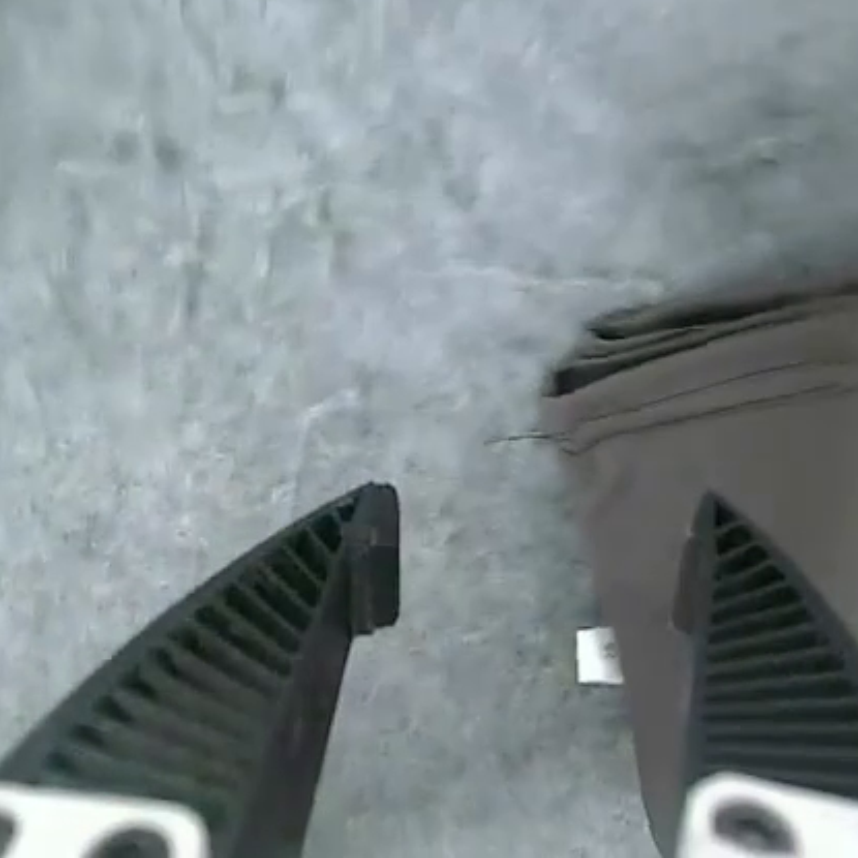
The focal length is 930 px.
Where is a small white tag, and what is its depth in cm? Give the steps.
Location: (596, 641)
Edge pixels: (599, 627), (599, 683)
Span in pixels = 683 − 627 = 56 px
Real span ≈ 1.7 cm
Depth = focal length × real span / span in pixels = 930 × 1.7 / 56 = 28.2 cm
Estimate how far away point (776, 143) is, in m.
0.245
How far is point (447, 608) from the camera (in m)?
0.267
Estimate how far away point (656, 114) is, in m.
0.241
